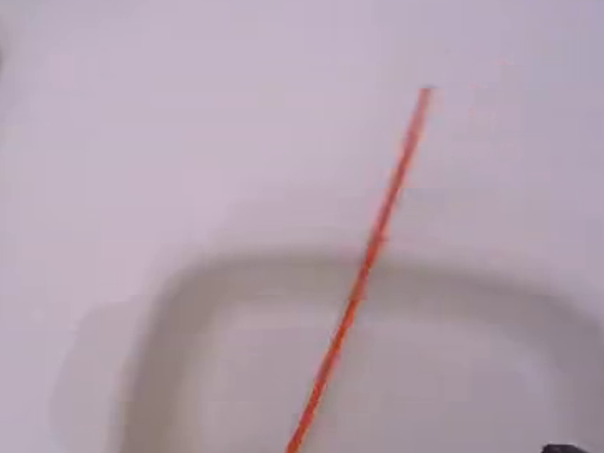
> Which one is less deep in the scene, the point at (538, 105) or the bowl at (481, 410)?
bowl at (481, 410)
> Which one is less deep in the scene, the point at (208, 35) or the point at (87, 387)?
point at (87, 387)
> Which one is less deep in the scene, the point at (430, 283) or the point at (145, 252)?
point at (430, 283)
> Quick check: how far is the point at (538, 105) from the bowl at (481, 410)? In cm, please. No need to be exact. Digits only.
16
> Length of the straight line joining the point at (430, 283) and the point at (440, 240)? In cm, please. No need to be exact. Digits only.
4
